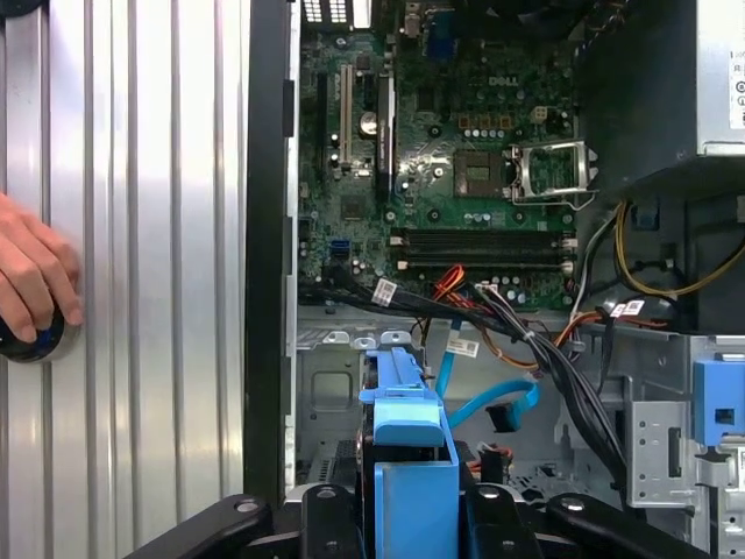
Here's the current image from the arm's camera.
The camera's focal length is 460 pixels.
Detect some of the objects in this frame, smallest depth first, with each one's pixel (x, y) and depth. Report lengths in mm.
black cable bundle: [584, 407]; 304 mm
green computer motherboard: [405, 176]; 407 mm

